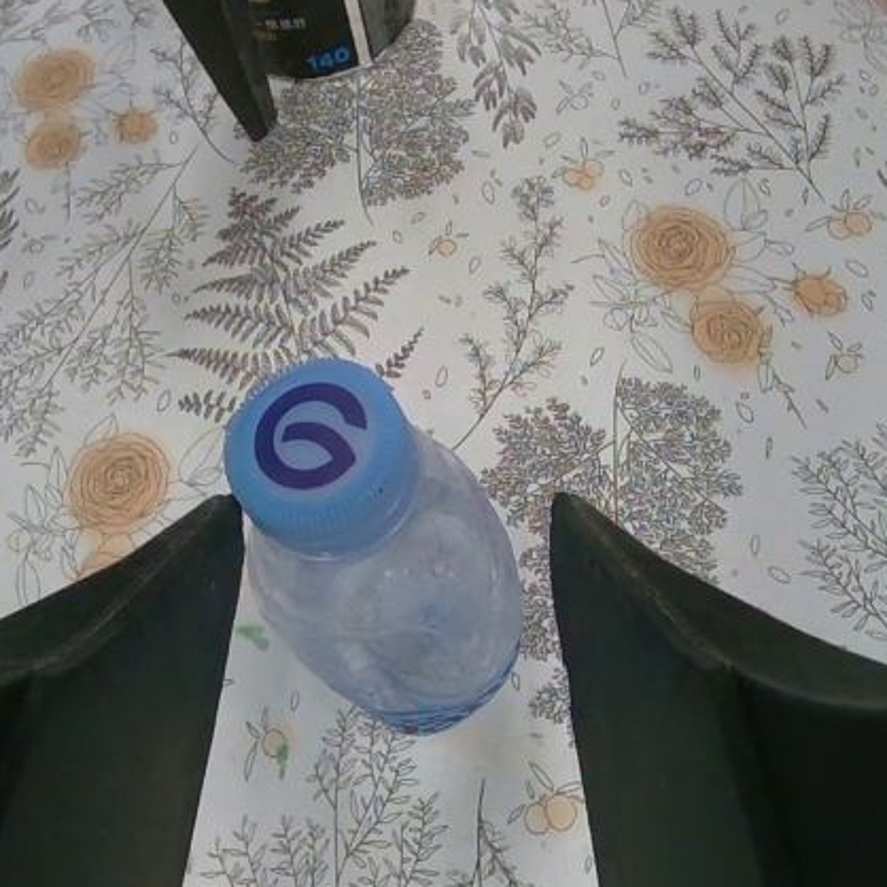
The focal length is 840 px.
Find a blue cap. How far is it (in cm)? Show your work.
Location: (323, 457)
Edges: (274, 379), (372, 542)
Span in the image = √((372 - 274)² + (542 - 379)²) = 190 px
Real span ≈ 3.3 cm
Distance from the camera = focal length · real span / span in the image = 840 · 3.3 / 190 = 14.6 cm
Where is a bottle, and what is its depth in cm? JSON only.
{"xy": [380, 557], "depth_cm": 15.8}
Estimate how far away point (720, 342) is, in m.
0.315
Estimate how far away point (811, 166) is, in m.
0.343
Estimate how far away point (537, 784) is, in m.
0.261
